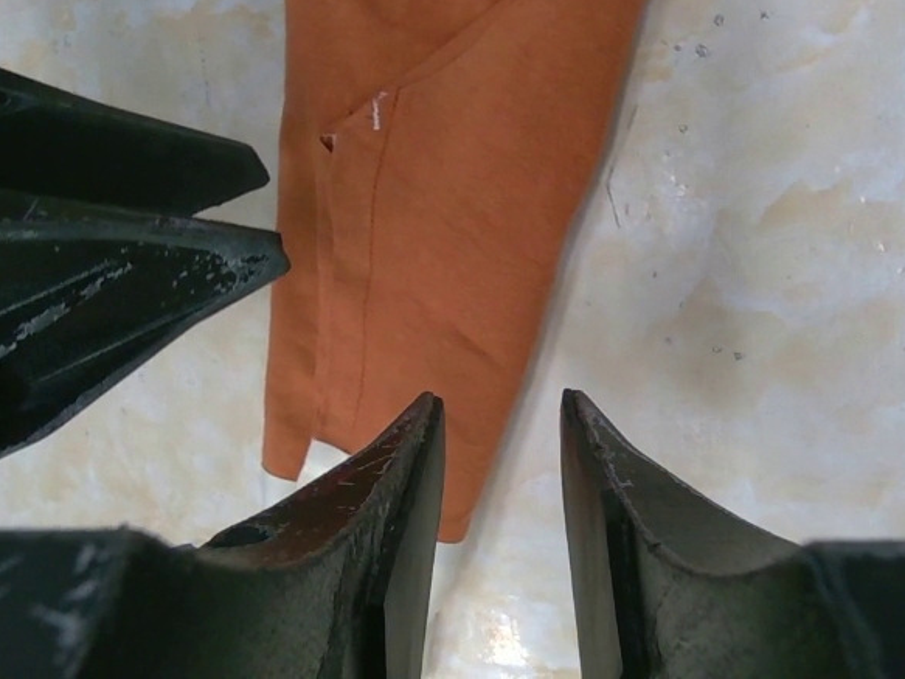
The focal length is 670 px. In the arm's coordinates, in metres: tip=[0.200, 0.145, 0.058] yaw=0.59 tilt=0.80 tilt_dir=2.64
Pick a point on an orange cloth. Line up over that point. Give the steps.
Orange cloth: at (463, 30)
Spot straight below the gripper: (576, 356)
Gap right in the picture: about -0.030 m
Gap up in the picture: about 0.089 m
Picture right, in the arm's axes = (cos(yaw), sin(yaw)) = (cos(0.59), sin(0.59)) = (0.831, 0.556)
Picture up, in the arm's axes = (-sin(yaw), cos(yaw)) = (-0.556, 0.831)
Move = gap right * picture right + gap up * picture up = -0.030 * (0.831, 0.556) + 0.089 * (-0.556, 0.831) = (-0.074, 0.057) m
Target = tip + move = (0.200, 0.145) + (-0.074, 0.057) = (0.126, 0.202) m
Distance to move = sqrt((-0.074)^2 + 0.057^2) = 0.093 m
Lined up already (within 0.02 m)? 0.093 >= 0.02, so no
